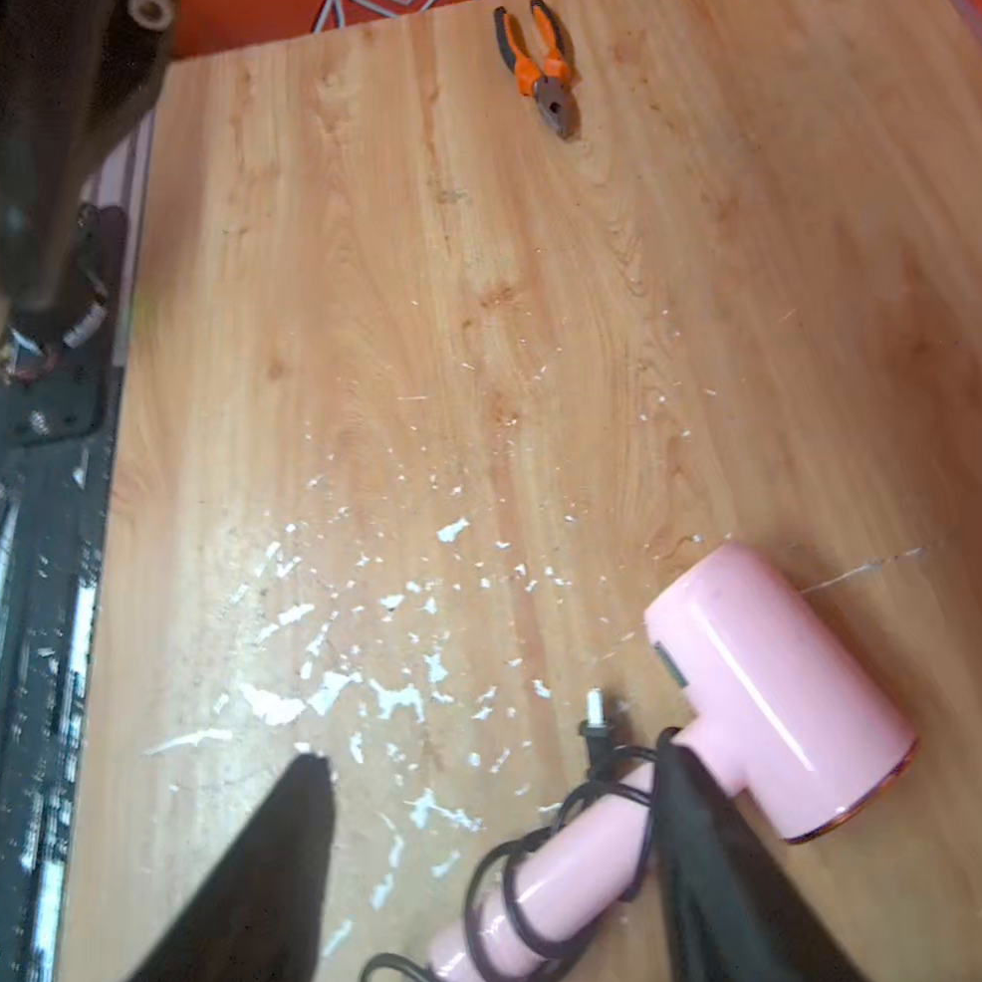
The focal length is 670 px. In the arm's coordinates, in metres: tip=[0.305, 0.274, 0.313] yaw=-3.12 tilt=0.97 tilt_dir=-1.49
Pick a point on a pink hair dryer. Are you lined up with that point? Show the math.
Pink hair dryer: pixel (780, 680)
Going straight down, the gripper lands at: (539, 798)
Offset right in the picture ~ 0.111 m
Offset up in the picture ~ 0.045 m
Picture right, in the arm's axes = (cos(yaw), sin(yaw)) = (cos(-3.12), sin(-3.12)) = (-1.000, -0.022)
Picture up, in the arm's axes = (-sin(yaw), cos(yaw)) = (0.022, -1.000)
Move = offset right * picture right + offset up * picture up = 0.111 * (-1.000, -0.022) + 0.045 * (0.022, -1.000) = (-0.110, -0.047) m
New position = tip + move = (0.305, 0.274) + (-0.110, -0.047) = (0.195, 0.227) m
Distance to move = sqrt((-0.110)**2 + (-0.047)**2) = 0.120 m
Lined up (within 0.02 m)? 0.120 >= 0.02, so no
